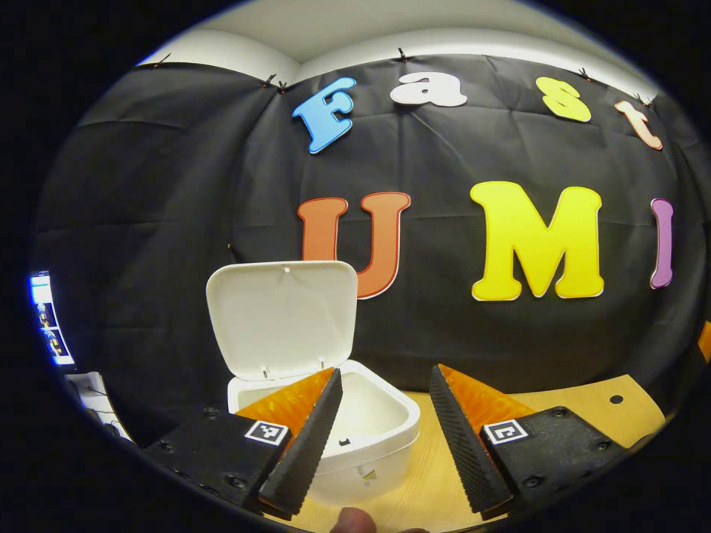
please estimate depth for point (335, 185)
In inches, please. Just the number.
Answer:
24.1
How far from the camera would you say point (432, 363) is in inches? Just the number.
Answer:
19.7
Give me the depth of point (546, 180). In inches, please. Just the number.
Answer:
14.8
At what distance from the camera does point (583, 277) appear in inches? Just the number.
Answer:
13.3
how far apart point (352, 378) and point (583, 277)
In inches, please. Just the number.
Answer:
20.9
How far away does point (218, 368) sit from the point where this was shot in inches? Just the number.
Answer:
25.3
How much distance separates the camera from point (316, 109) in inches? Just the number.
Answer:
25.5
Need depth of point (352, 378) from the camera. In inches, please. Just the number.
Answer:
12.5
